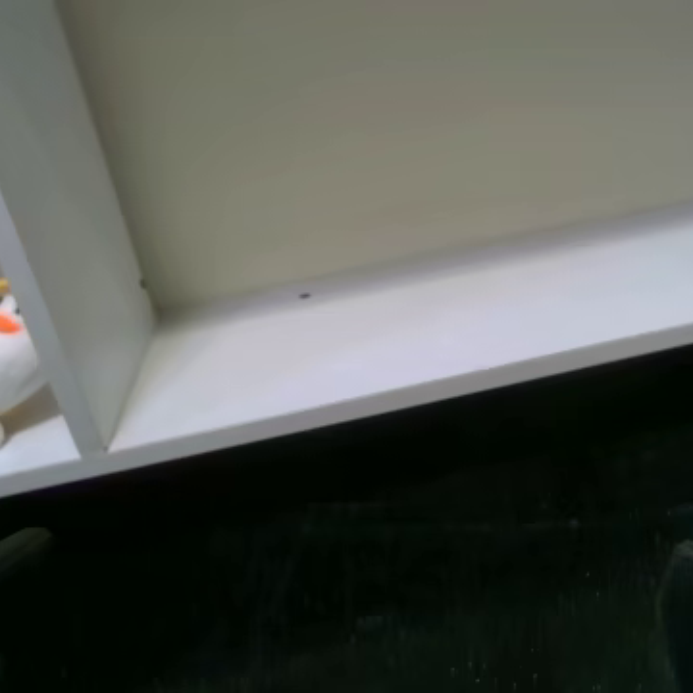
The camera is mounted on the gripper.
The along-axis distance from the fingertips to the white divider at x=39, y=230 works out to 20 cm.
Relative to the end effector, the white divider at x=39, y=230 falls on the left.
